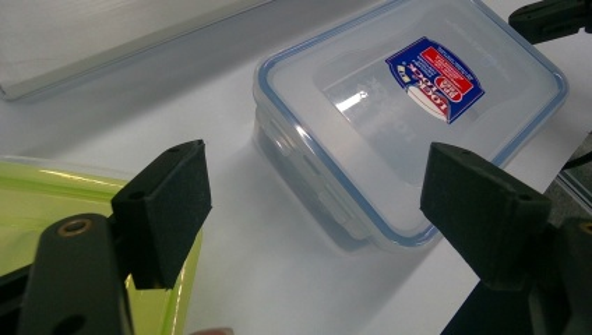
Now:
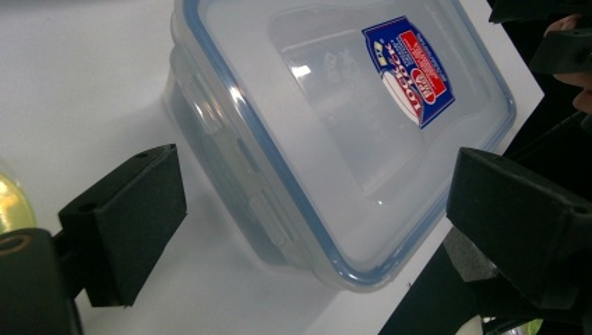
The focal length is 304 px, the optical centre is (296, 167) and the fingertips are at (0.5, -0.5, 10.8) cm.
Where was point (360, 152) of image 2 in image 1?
[395, 151]
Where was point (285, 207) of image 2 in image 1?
[341, 195]
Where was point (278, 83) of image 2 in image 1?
[325, 113]
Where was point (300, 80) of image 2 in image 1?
[340, 108]
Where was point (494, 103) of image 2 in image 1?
[538, 84]
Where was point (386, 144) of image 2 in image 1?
[416, 141]
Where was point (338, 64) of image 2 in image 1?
[368, 91]
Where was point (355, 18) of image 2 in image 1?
[378, 52]
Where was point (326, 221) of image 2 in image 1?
[373, 202]
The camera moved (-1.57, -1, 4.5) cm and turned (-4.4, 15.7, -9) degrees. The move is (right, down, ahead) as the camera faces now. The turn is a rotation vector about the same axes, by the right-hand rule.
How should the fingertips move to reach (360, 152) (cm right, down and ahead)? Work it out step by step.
Same point in image 1: (395, 151)
Lens distortion: small
Without the rotation = (395, 151) rotated by (4.4, -15.7, 9) degrees = (312, 137)
Disparity in x = 312 - 360 = -48 px
Pixels from centre = 312 - 296 = 16 px
Depth = (focal length × move right - pixels from centre × move ahead) / disparity = (304 × (-1.57) - 16 × 4.5) / (-48) = (-477.28 - 72) / (-48) = -549.28 / (-48) = 11.4 cm
Right of the camera = (x - centre x) × depth / focal length = (360 - 296) × 11.4 / 304 = 2.4 cm
Down from the camera = (y - centre y) × depth / focal length = (152 - 167) × 11.4 / 304 = -0.6 cm
Offset = (right, down, depth) - fingertips = (2.4, -0.6, 11.4) - (0.5, -0.5, 10.8) = (1.9, -0.1, 0.6) cm
Between the fingers? maybe
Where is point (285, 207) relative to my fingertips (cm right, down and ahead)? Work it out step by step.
Same point in image 1: (341, 195)
Lens distortion: small
Without the rotation = (341, 195) rotated by (4.4, -15.7, 9) degrees = (254, 172)
Disparity in y = 172 - 207 = -35 px
Pixels from centre = 172 - 167 = 5 px
Depth = (focal length × move down - pixels from centre × move ahead) / disparity = (304 × (-1) - 5 × 4.5) / (-35) = (-304 - 22.5) / (-35) = -326.5 / (-35) = 9.3 cm
Right of the camera = (x - centre x) × depth / focal length = (285 - 296) × 9.3 / 304 = -0.3 cm
Down from the camera = (y - centre y) × depth / focal length = (207 - 167) × 9.3 / 304 = 1.2 cm
Offset = (right, down, depth) - fingertips = (-0.3, 1.2, 9.3) - (0.5, -0.5, 10.8) = (-0.8, 1.7, -1.5) cm
Between the fingers? maybe
